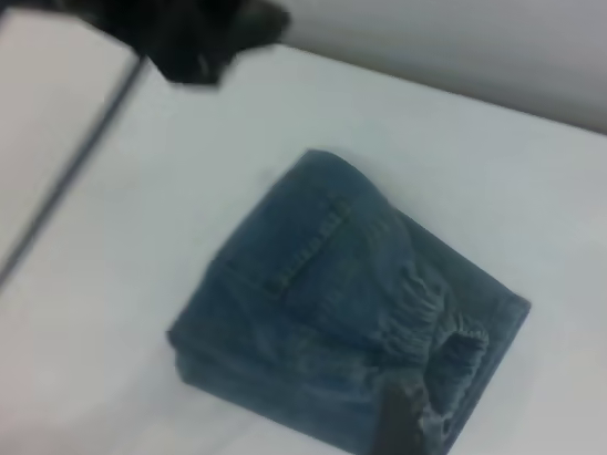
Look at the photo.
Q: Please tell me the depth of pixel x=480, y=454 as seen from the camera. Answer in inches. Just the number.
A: 21.8
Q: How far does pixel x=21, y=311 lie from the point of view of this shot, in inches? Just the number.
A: 27.9
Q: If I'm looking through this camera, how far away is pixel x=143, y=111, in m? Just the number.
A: 0.781
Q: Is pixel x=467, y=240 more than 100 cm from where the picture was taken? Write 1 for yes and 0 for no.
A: 0
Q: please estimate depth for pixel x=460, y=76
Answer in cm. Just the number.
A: 78.3
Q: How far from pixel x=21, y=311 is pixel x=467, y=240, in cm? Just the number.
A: 46.1
